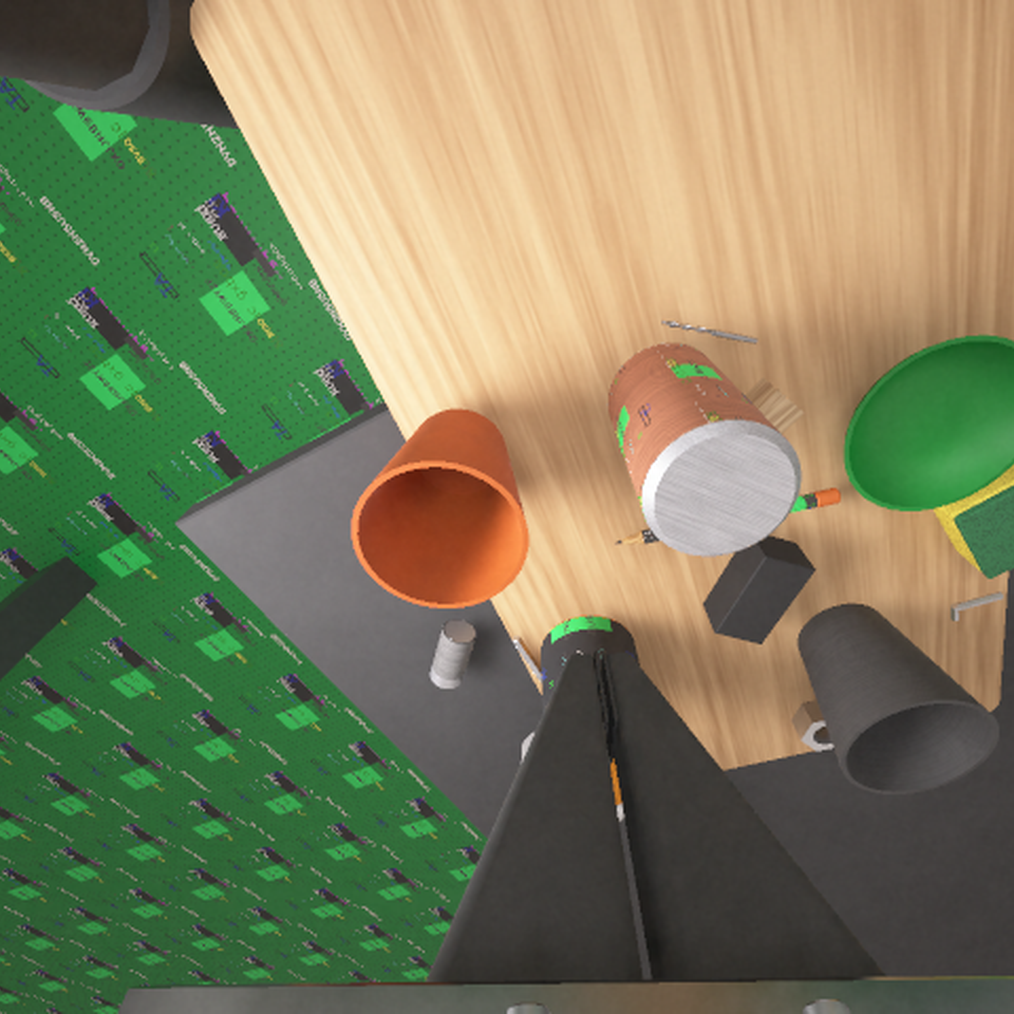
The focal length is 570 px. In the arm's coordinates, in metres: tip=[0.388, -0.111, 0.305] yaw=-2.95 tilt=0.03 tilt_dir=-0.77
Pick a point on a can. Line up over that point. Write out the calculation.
Can: at (700, 453)
Going straight down, the gripper lands at: (551, 359)
Gap right in the image ≈ 0.055 m
Gap up in the image ≈ -0.001 m
Image right, in the arm's axes = (cos(yaw), sin(yaw)) = (cos(-2.95), sin(-2.95)) = (-0.982, -0.190)
Image up, in the arm's axes = (-sin(yaw), cos(yaw)) = (0.190, -0.982)
Move = gap right · image right + gap up · image up = 0.055 · (-0.982, -0.190) + (-0.001) · (0.190, -0.982) = (-0.054, -0.009) m
New position = tip + move = (0.388, -0.111) + (-0.054, -0.009) = (0.334, -0.120) m
Distance to move = √((-0.054)² + (-0.009)²) = 0.055 m
Lined up before the move (within 0.02 m)? 0.055 ≥ 0.02, so no
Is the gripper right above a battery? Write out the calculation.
Battery: at (453, 653)
Going straight down, the gripper lands at: (551, 359)
Gap right in the image ≈ -0.068 m
Gap up in the image ≈ -0.211 m
Image right, in the arm's axes = (cos(yaw), sin(yaw)) = (cos(-2.95), sin(-2.95)) = (-0.982, -0.190)
Image up, in the arm's axes = (-sin(yaw), cos(yaw)) = (0.190, -0.982)
Move = gap right · image right + gap up · image up = -0.068 · (-0.982, -0.190) + (-0.211) · (0.190, -0.982) = (0.027, 0.220) m
New position = tip + move = (0.388, -0.111) + (0.027, 0.220) = (0.415, 0.109) m
Distance to move = √(0.027² + 0.220²) = 0.222 m
Lined up (within 0.02 m)? 0.222 ≥ 0.02, so no
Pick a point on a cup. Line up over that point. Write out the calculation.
Cup: at (444, 516)
Going straight down, the gripper lands at: (551, 359)
Gap right in the image ≈ -0.065 m
Gap up in the image ≈ -0.089 m
Image right, in the arm's axes = (cos(yaw), sin(yaw)) = (cos(-2.95), sin(-2.95)) = (-0.982, -0.190)
Image up, in the arm's axes = (-sin(yaw), cos(yaw)) = (0.190, -0.982)
Move = gap right · image right + gap up · image up = -0.065 · (-0.982, -0.190) + (-0.089) · (0.190, -0.982) = (0.047, 0.100) m
New position = tip + move = (0.388, -0.111) + (0.047, 0.100) = (0.435, -0.011) m
Distance to move = √(0.047² + 0.100²) = 0.110 m
Lined up before the move (within 0.02 m)? 0.110 ≥ 0.02, so no
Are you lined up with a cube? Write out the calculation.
Cube: at (774, 404)
Going straight down, the gripper lands at: (551, 359)
Gap right in the image ≈ 0.125 m
Gap up in the image ≈ -0.020 m
Image right, in the arm's axes = (cos(yaw), sin(yaw)) = (cos(-2.95), sin(-2.95)) = (-0.982, -0.190)
Image up, in the arm's axes = (-sin(yaw), cos(yaw)) = (0.190, -0.982)
Move = gap right · image right + gap up · image up = 0.125 · (-0.982, -0.190) + (-0.020) · (0.190, -0.982) = (-0.127, -0.004) m
New position = tip + move = (0.388, -0.111) + (-0.127, -0.004) = (0.261, -0.115) m
Distance to move = √((-0.127)² + (-0.004)²) = 0.127 m
Lined up (within 0.02 m)? 0.127 ≥ 0.02, so no
